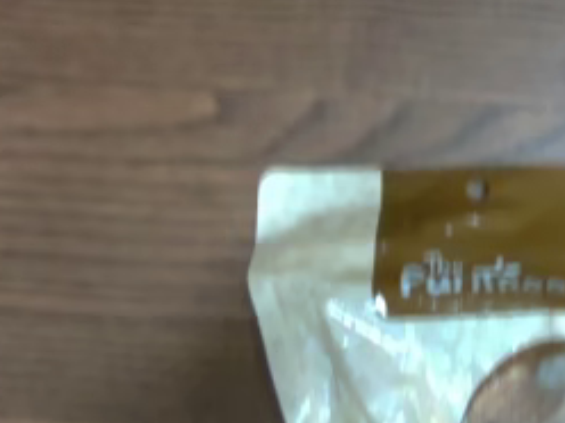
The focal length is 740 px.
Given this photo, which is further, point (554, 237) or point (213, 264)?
point (213, 264)

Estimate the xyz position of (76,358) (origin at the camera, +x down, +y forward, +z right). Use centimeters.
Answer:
(5.3, 28.2, -7.2)

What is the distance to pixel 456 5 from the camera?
0.887 ft

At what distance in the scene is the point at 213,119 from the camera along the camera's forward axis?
284 mm

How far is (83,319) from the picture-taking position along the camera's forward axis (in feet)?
0.93

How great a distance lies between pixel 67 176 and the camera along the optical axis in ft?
0.96

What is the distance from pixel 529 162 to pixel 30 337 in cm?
19.0

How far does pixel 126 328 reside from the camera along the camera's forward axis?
0.28 meters

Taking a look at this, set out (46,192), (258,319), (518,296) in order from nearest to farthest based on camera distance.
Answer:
(518,296) → (258,319) → (46,192)

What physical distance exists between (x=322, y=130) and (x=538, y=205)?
0.270 ft

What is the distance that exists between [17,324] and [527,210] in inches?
7.35

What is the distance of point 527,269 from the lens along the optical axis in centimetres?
22.8

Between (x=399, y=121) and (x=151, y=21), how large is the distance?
0.10 metres

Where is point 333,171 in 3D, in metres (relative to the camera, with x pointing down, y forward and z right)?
(-0.014, 0.271, 0.019)

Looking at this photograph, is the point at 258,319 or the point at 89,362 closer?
the point at 258,319

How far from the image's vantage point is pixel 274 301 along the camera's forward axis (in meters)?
0.25

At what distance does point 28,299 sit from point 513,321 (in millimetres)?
175

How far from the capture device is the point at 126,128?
11.42 inches

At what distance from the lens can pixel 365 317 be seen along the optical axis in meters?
0.23

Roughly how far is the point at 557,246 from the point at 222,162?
0.12 metres

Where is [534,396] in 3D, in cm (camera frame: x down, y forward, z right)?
(5.8, 21.8, 7.8)

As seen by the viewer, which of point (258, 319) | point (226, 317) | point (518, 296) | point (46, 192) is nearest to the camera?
point (518, 296)

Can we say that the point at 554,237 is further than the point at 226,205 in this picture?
No
